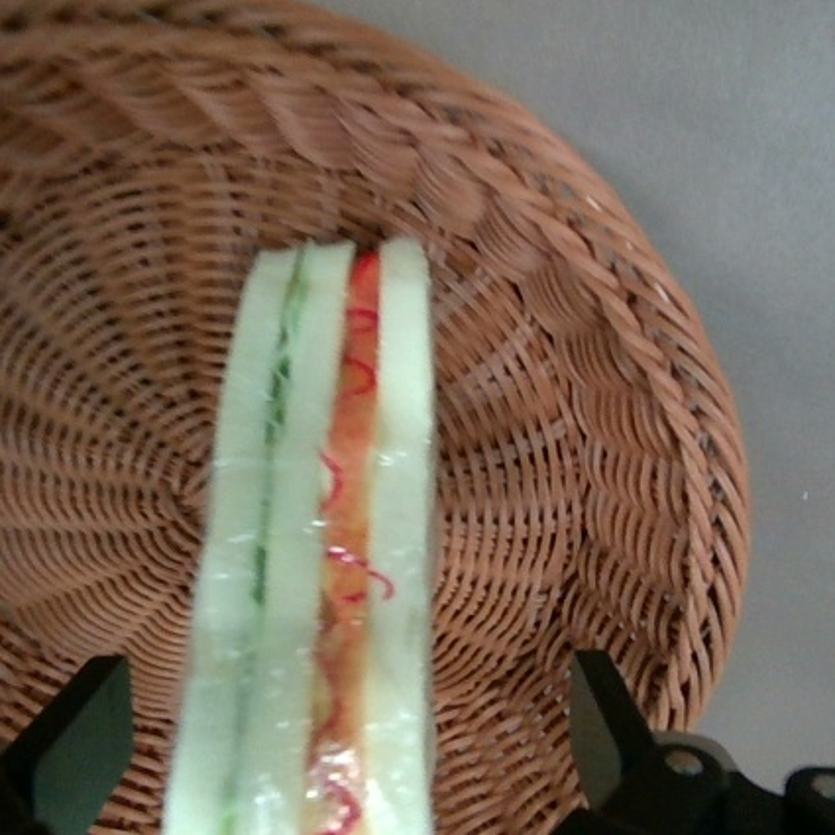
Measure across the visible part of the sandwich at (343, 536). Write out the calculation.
True size ≈ 5.0 cm
Opposite edges: (205, 535), (430, 537)
Apparent size = √((430 - 205)² + (537 - 535)²) = 225 px
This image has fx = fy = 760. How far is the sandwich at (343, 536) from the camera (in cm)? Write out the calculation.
Distance = focal length × true size / apparent size = 760 × 5.0 / 225 = 16.9 cm
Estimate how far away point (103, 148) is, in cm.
20.5
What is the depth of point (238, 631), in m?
0.16
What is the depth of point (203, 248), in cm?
21.5
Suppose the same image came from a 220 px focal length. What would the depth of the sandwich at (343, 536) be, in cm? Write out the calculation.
Distance = focal length × true size / apparent size = 220 × 5.0 / 225 = 4.9 cm
